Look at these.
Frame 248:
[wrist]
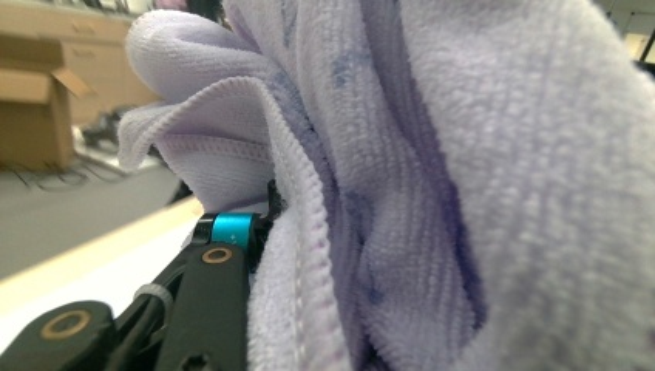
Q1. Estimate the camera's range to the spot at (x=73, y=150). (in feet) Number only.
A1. 6.4

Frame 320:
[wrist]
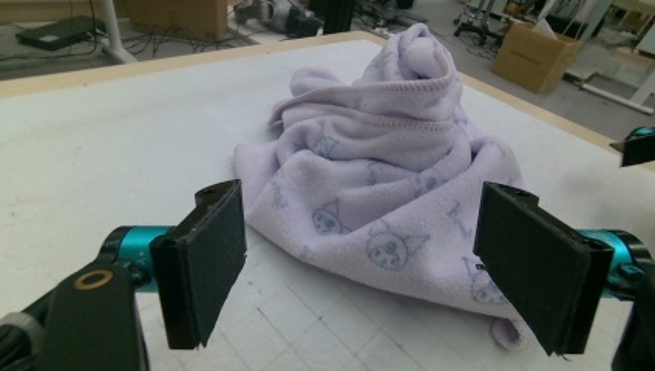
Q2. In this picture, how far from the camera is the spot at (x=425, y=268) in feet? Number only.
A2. 0.5

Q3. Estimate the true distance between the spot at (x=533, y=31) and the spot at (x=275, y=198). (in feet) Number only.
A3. 9.4

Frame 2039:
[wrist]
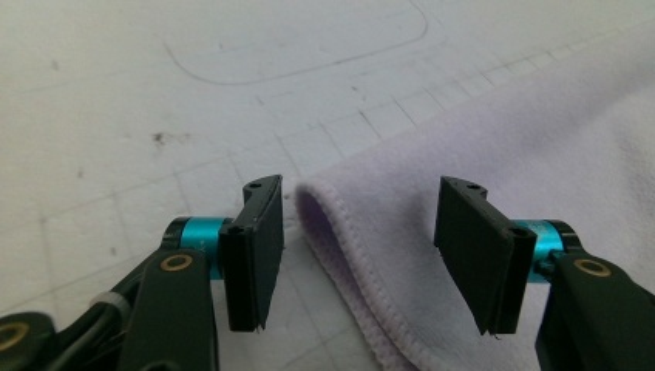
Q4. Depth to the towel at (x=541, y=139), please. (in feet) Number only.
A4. 0.4

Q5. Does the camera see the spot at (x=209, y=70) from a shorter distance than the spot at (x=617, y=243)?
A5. No.

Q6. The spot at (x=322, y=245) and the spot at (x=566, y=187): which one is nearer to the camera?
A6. spot at (x=322, y=245)

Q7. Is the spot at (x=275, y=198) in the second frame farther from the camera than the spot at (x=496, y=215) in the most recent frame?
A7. Yes.

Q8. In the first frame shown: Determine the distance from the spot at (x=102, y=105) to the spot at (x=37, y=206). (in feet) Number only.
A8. 3.7

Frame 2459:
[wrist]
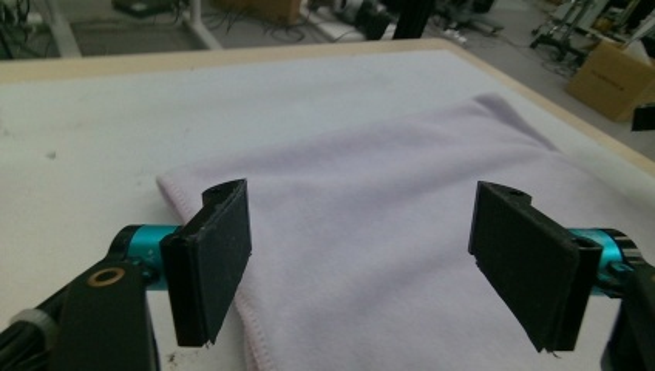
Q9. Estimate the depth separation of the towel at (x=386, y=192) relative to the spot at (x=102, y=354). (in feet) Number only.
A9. 0.7

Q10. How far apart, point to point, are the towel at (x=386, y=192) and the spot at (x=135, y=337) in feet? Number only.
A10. 0.7

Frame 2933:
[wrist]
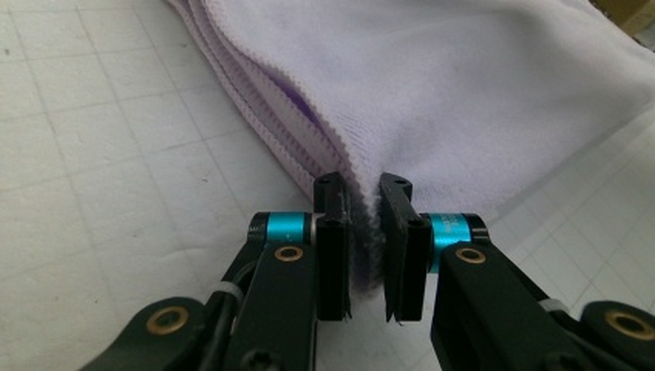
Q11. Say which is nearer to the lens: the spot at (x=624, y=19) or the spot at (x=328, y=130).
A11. spot at (x=328, y=130)

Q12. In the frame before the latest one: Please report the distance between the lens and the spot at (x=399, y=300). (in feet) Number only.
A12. 0.6

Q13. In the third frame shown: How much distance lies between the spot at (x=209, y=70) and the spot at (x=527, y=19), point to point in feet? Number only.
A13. 0.7

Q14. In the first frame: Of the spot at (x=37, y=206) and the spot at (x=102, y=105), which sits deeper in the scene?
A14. spot at (x=102, y=105)

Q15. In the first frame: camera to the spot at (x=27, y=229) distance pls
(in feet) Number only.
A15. 4.5

